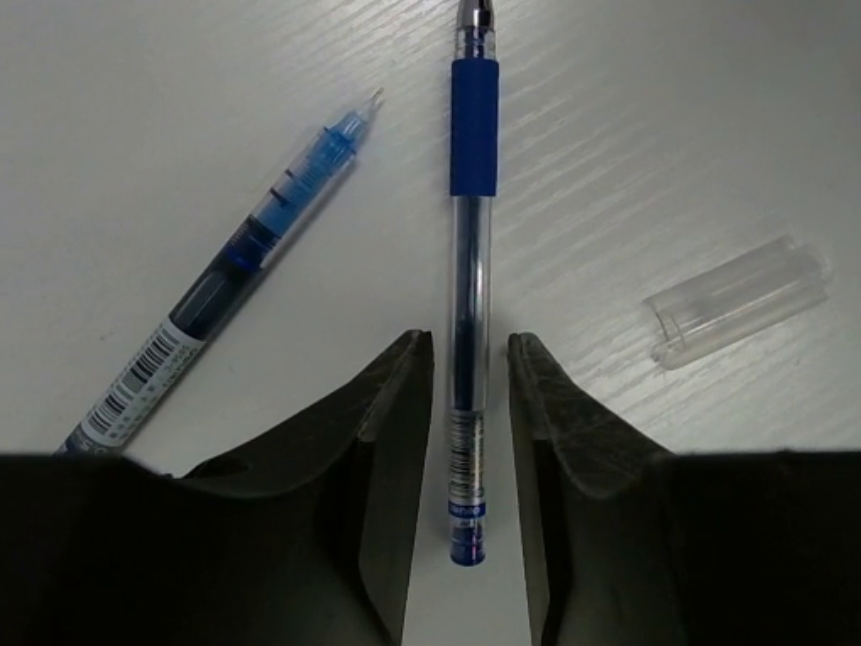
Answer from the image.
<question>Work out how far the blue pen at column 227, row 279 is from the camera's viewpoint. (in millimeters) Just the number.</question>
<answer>139</answer>
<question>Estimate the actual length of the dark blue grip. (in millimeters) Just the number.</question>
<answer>29</answer>
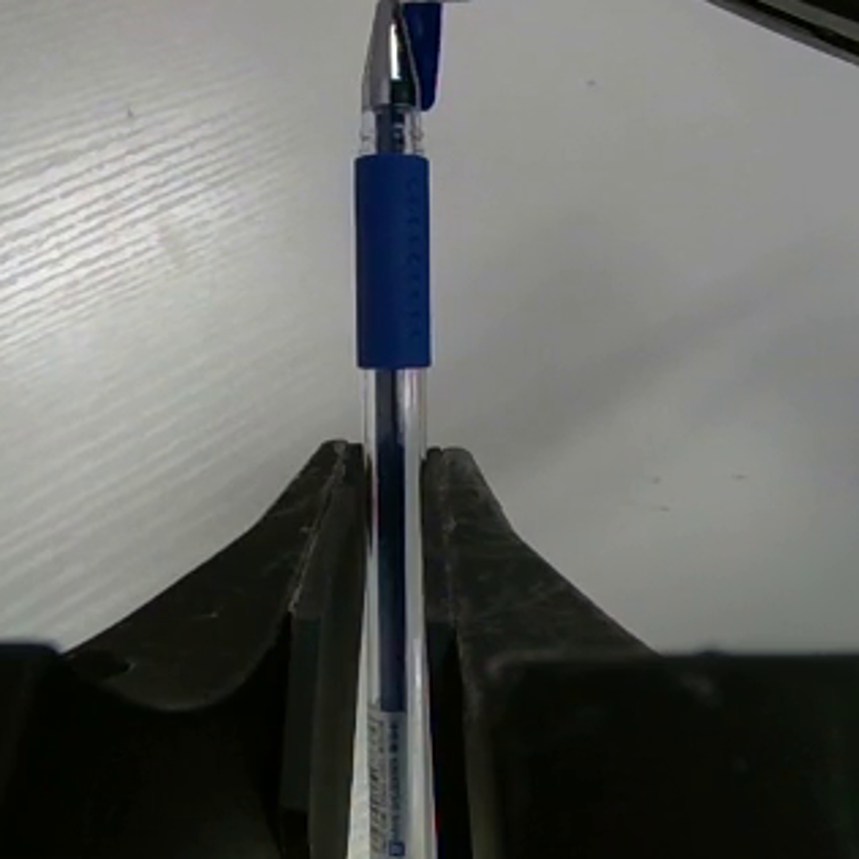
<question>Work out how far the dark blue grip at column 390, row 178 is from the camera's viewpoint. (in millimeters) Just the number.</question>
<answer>142</answer>
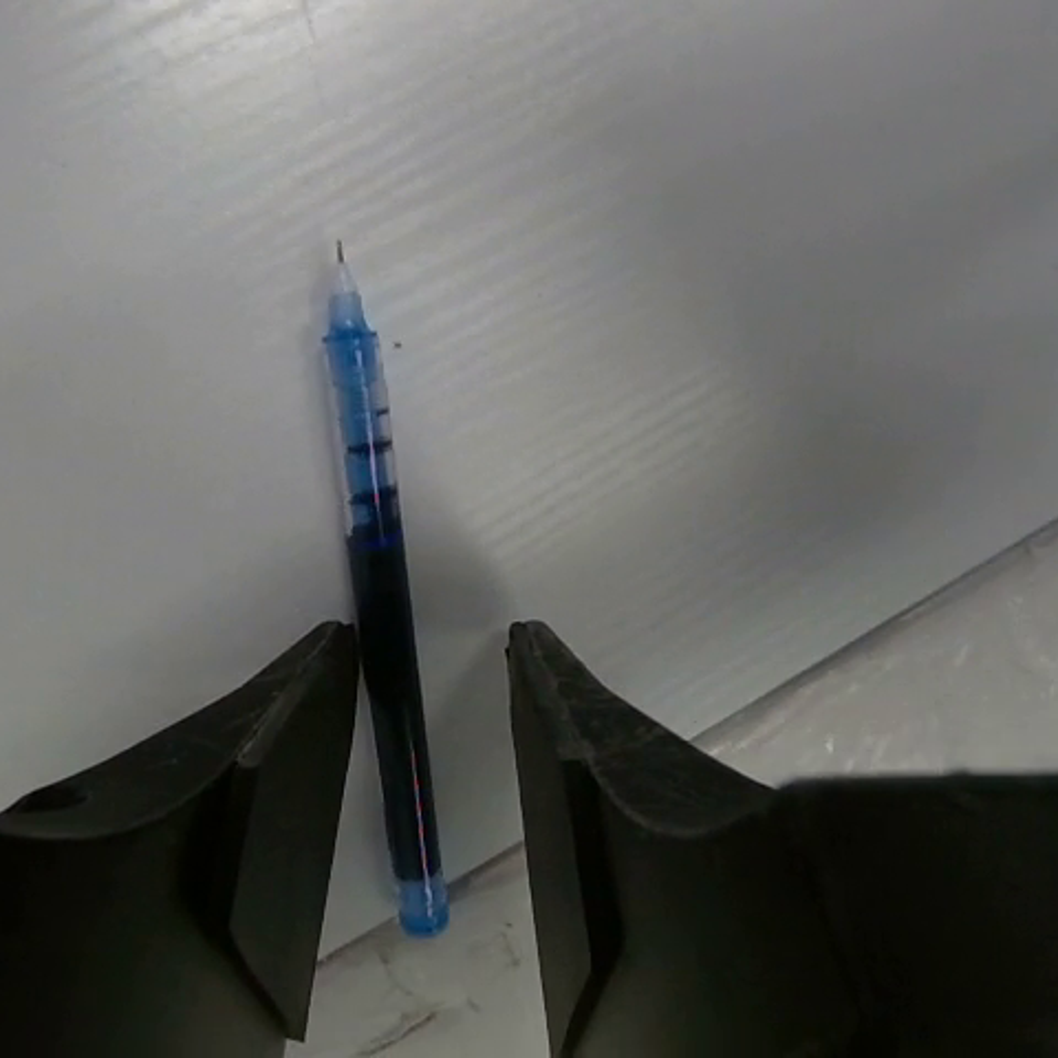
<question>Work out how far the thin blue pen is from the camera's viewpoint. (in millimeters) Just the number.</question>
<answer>134</answer>
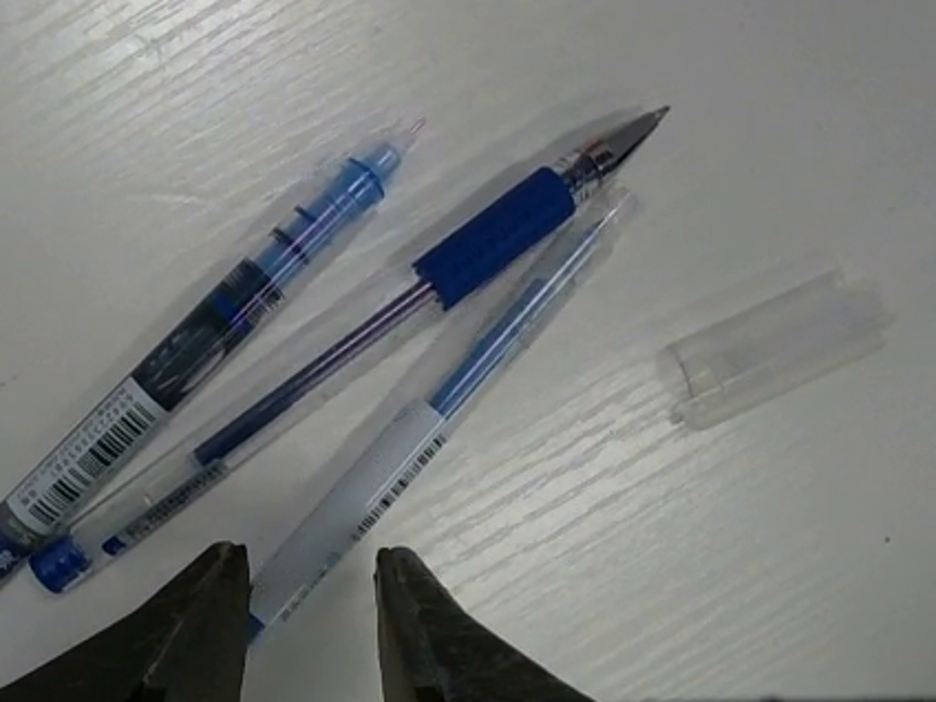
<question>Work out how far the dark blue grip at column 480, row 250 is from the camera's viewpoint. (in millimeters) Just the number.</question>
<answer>149</answer>
